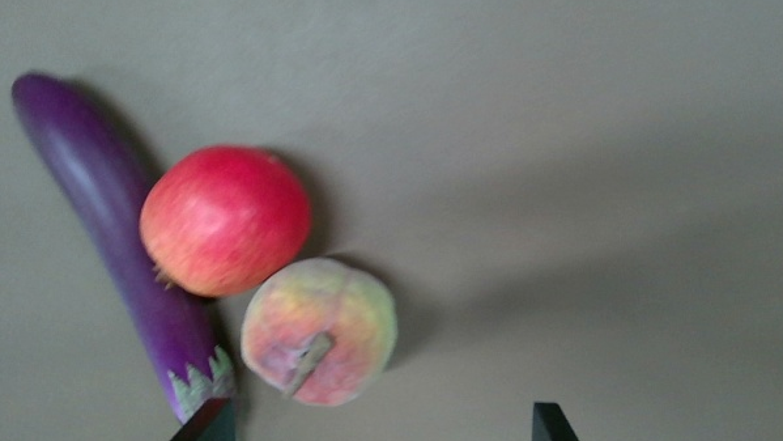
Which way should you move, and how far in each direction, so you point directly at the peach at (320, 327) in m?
Left by 0.036 m and up by 0.005 m
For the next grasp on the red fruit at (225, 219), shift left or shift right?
Left
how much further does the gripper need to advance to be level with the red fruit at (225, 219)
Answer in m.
0.074 m
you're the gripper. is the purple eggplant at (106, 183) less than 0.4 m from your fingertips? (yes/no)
Yes
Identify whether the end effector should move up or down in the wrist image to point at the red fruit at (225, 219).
Up
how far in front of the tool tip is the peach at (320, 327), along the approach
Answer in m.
0.074 m
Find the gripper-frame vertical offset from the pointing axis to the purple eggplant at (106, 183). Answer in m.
Up by 0.071 m
